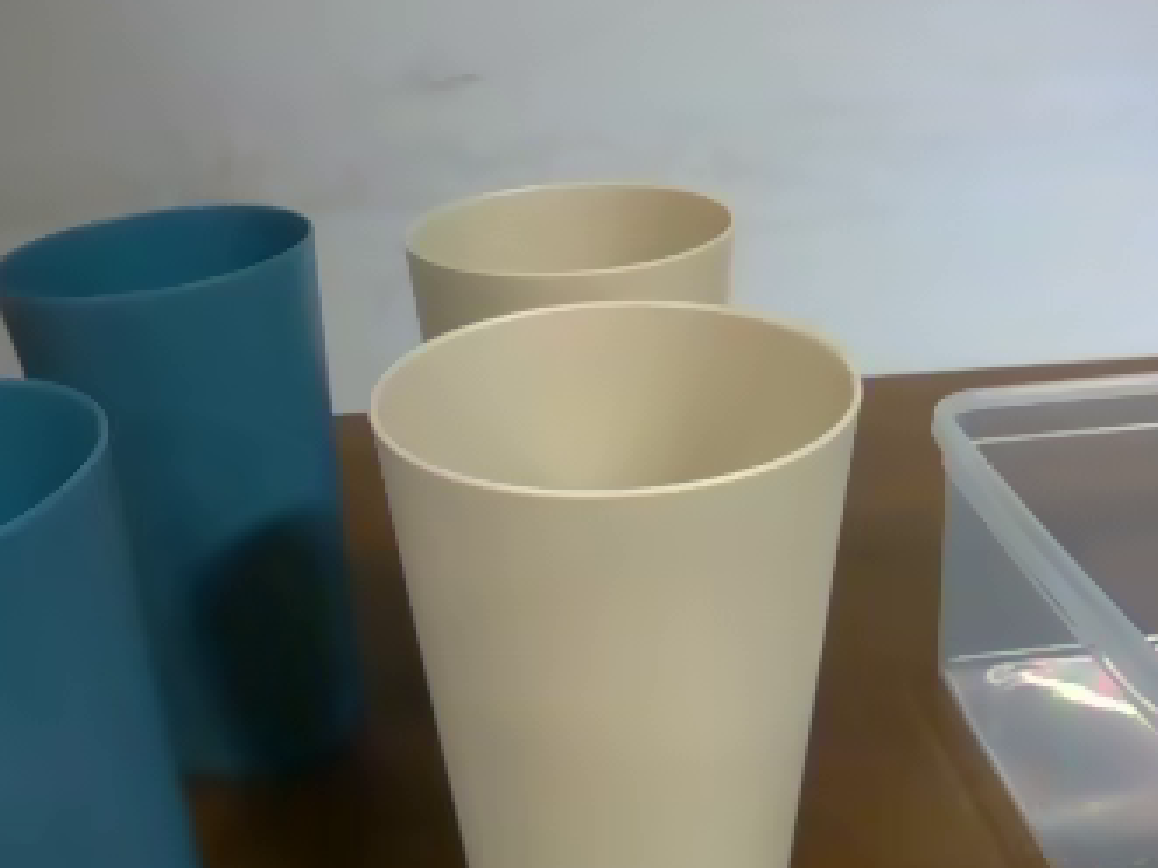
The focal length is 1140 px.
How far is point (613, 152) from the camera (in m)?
0.566
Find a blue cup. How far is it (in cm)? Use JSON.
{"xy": [162, 302], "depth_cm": 28.2}
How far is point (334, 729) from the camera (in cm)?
37.9
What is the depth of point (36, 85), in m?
0.543
